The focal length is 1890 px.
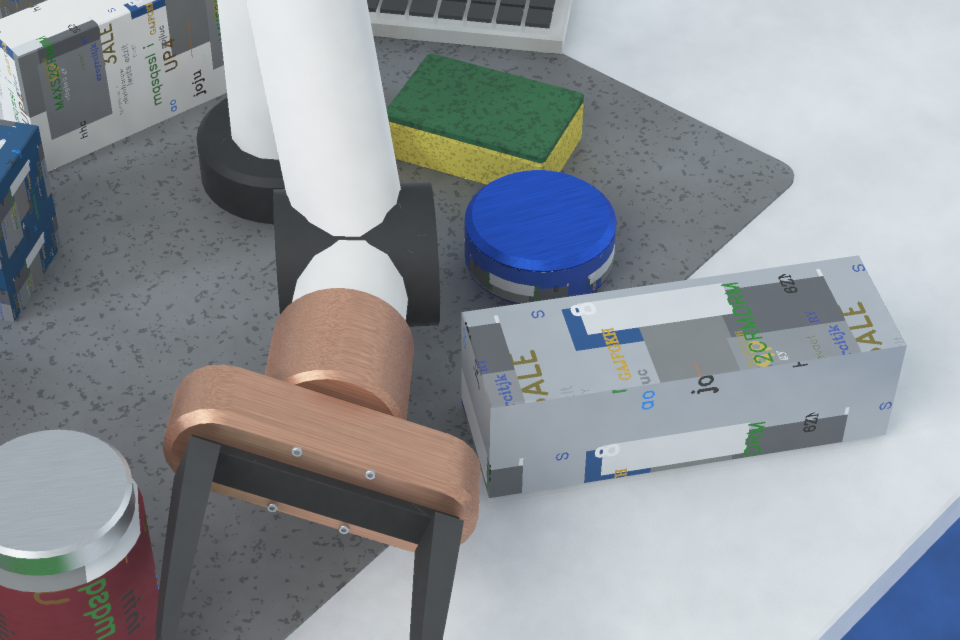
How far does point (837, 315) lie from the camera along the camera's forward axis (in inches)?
37.45

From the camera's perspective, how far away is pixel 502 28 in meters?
1.217

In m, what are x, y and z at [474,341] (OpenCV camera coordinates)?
(-0.003, 0.011, 0.936)

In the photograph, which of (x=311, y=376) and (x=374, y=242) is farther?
(x=374, y=242)

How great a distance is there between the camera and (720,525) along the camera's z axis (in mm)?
943

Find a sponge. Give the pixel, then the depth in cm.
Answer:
(482, 121), 111.5 cm

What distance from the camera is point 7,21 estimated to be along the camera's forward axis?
1093 mm

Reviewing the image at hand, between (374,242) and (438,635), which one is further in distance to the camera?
(374,242)

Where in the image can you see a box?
[677,374]

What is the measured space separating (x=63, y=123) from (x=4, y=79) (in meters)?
0.042

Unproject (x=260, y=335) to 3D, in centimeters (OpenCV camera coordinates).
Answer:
(-12.0, 0.8, 103.4)

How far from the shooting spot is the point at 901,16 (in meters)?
1.258

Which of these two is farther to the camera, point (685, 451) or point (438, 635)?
point (685, 451)

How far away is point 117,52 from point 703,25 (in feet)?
1.273

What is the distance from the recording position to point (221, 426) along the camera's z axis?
0.820m

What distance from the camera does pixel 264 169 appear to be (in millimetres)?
1081

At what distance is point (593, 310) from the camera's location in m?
0.952

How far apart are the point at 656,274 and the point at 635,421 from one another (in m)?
0.159

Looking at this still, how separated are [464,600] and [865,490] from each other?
215 millimetres
